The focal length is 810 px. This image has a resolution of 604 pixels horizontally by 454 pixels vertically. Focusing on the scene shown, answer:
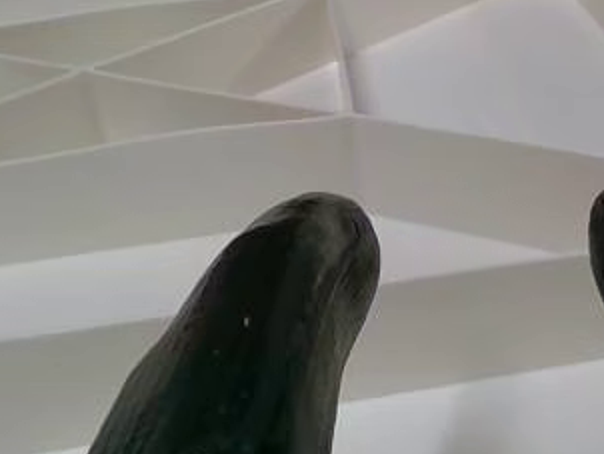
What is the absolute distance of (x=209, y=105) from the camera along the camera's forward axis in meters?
0.230

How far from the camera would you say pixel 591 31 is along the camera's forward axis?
291 mm

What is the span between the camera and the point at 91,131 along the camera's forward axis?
0.246 metres

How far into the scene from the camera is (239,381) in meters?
0.066

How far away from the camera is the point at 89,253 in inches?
8.86

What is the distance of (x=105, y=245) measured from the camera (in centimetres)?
22.5

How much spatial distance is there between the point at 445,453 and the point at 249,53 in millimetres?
174

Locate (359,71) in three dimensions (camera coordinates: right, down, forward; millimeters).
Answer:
(21, -56, 287)

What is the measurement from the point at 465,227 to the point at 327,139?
44mm

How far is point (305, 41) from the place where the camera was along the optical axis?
287 mm

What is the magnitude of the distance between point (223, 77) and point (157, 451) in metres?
0.226

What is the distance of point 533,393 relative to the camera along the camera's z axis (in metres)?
0.161

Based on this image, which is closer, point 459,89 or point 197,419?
point 197,419

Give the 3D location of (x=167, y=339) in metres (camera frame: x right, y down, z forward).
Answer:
(-0.011, 0.009, 0.073)

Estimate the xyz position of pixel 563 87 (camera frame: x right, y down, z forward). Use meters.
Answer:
(0.088, -0.047, 0.260)

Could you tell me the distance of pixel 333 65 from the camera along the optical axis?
29.1 centimetres

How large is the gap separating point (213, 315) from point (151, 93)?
0.571 feet

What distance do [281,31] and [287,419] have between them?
0.232 m
